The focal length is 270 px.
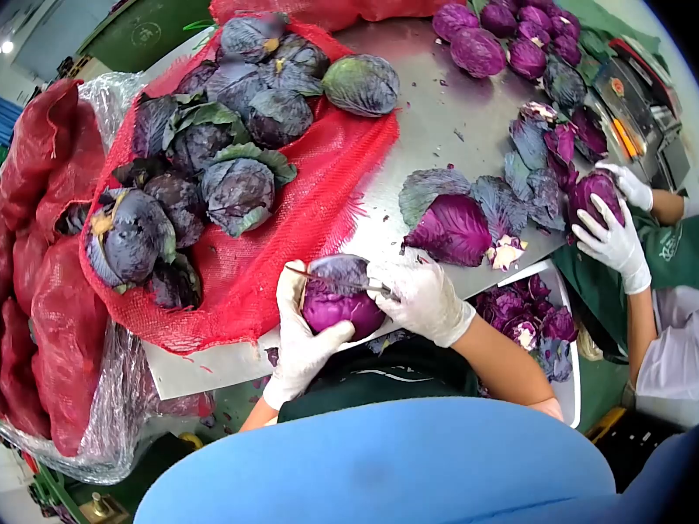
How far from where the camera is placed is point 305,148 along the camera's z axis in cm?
49.0

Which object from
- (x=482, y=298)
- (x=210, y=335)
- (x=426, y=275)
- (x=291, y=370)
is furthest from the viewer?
(x=482, y=298)

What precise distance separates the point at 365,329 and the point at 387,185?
0.867ft

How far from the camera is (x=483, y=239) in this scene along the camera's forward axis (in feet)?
1.28

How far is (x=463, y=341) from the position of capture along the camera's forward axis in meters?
0.30

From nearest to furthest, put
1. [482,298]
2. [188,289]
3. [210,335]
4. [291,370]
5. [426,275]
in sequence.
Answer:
1. [426,275]
2. [291,370]
3. [210,335]
4. [188,289]
5. [482,298]

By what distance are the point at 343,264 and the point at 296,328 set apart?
0.10 m

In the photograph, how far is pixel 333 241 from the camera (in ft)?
1.43

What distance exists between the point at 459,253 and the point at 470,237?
3.3 centimetres

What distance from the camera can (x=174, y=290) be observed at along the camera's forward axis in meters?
0.40

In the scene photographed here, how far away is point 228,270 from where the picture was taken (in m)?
0.48

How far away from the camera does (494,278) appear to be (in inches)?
16.58

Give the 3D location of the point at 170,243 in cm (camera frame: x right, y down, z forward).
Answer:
(-28.8, -3.2, 36.4)

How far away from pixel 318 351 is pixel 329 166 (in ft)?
1.04

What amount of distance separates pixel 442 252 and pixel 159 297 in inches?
19.08

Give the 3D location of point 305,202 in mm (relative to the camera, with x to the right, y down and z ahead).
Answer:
(-72, -100, 435)

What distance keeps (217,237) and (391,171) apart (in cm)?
35.9

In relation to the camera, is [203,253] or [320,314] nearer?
[320,314]

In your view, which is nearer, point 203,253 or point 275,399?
point 275,399

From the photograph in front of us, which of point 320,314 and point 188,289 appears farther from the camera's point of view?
point 188,289

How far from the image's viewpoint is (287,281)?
13.13 inches

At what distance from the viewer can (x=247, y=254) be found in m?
0.48

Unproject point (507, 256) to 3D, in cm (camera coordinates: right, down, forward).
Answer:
(26.7, -0.9, 39.8)
